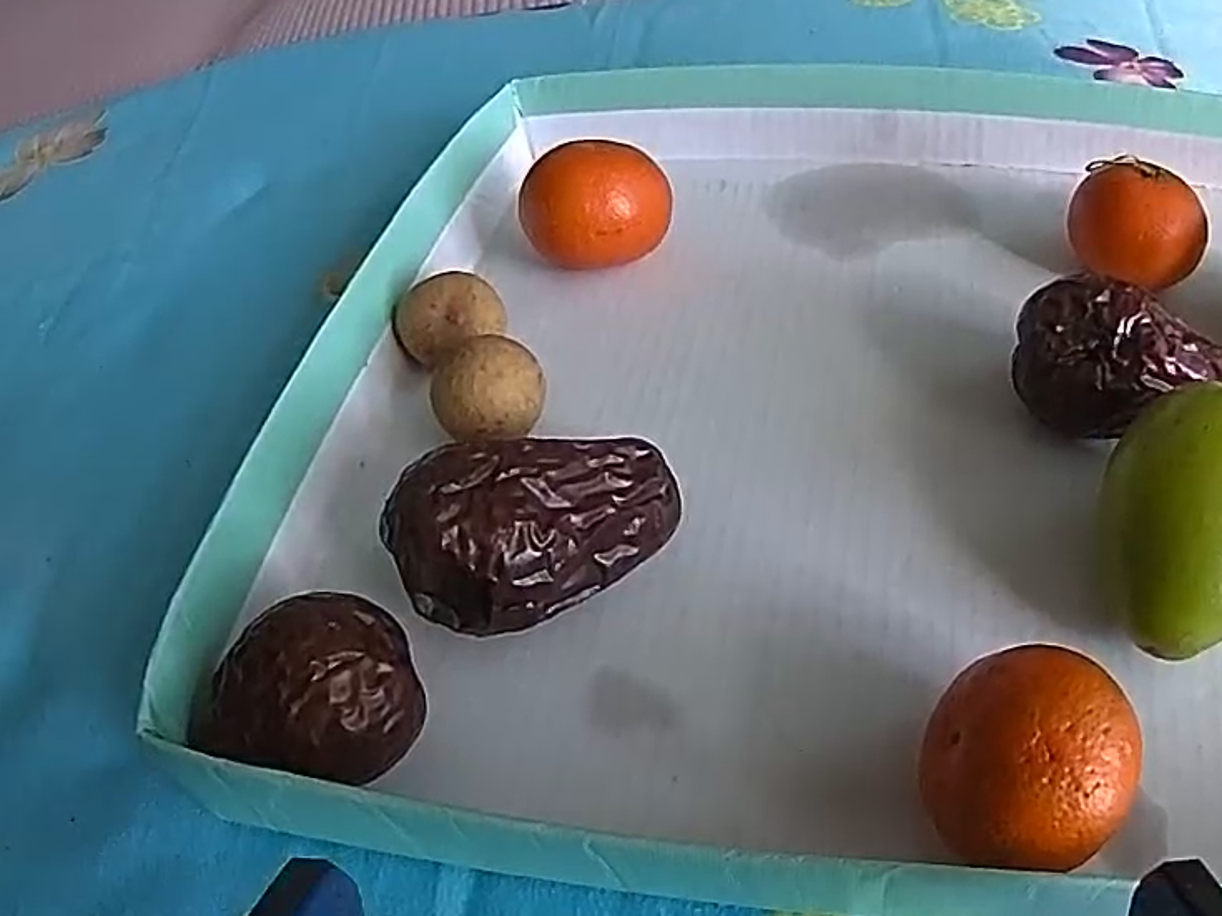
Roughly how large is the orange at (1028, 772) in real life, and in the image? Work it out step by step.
Real span: about 3.2 cm
Edges: (1021, 866), (1039, 644)
Span in pixels = sqrt((1039 - 1021)^2 + (866 - 644)^2) = 223 px
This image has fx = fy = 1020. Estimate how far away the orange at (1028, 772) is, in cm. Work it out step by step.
Depth = focal length * real span / span in pixels = 1020 * 3.2 / 223 = 14.6 cm
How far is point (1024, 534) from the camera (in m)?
0.197
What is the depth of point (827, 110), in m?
0.276
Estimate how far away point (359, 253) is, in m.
0.289
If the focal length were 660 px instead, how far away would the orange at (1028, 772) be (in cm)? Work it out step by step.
Depth = focal length * real span / span in pixels = 660 * 3.2 / 223 = 9.5 cm
